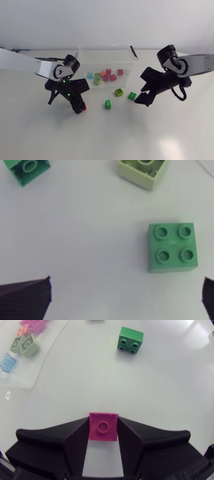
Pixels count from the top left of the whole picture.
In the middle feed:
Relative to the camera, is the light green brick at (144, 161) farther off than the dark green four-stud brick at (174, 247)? Yes
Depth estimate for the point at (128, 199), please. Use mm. 193 millimetres
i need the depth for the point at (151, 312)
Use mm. 169 millimetres
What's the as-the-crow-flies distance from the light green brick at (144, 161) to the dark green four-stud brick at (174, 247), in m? 0.074 metres
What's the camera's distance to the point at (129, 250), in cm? 18.2 centimetres
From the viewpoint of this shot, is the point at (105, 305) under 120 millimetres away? No
